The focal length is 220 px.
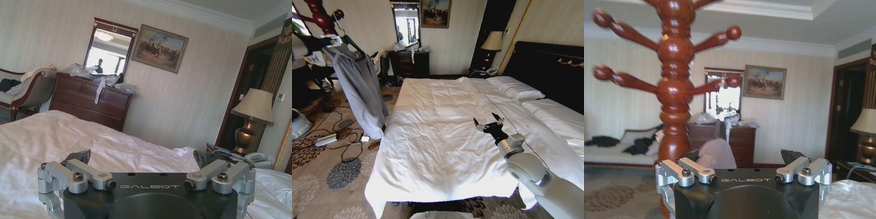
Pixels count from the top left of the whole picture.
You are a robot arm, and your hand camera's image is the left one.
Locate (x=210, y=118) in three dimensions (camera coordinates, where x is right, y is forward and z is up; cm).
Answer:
(109.2, 374.4, -15.3)

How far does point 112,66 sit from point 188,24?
1.432 m

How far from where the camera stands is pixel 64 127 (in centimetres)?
141.1

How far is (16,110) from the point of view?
2927 millimetres

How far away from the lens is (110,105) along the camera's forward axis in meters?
3.202

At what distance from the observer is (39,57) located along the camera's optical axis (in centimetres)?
357.4

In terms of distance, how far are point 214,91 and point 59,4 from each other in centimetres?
300.1

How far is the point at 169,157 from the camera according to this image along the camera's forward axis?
60.50 inches

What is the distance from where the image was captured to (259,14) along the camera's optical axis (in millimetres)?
3247

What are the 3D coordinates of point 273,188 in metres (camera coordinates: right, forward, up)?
(0.825, 1.463, -0.515)

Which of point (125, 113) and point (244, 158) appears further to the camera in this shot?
point (125, 113)

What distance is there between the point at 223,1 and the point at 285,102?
5.723 feet

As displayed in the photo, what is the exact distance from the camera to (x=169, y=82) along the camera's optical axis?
3671 mm

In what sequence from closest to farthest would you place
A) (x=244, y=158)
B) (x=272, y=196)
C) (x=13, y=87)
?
(x=272, y=196) < (x=244, y=158) < (x=13, y=87)

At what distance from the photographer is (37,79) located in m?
2.878

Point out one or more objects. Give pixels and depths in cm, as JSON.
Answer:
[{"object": "sofa", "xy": [0, 95], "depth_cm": 288.6}]

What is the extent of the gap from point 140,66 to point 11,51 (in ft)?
7.362

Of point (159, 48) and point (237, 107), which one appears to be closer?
point (237, 107)
